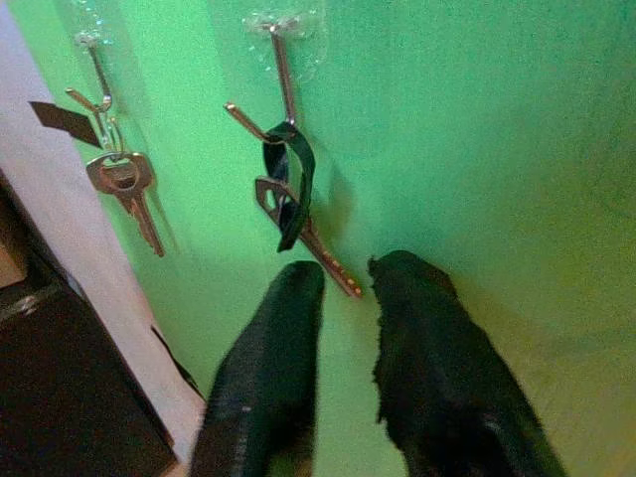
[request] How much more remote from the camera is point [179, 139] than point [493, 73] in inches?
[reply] 3.0 inches
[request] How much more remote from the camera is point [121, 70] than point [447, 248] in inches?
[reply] 2.2 inches
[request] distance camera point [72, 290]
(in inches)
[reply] 22.4 inches
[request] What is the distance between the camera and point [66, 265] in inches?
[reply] 22.8 inches
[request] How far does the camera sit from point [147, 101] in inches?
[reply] 5.7 inches
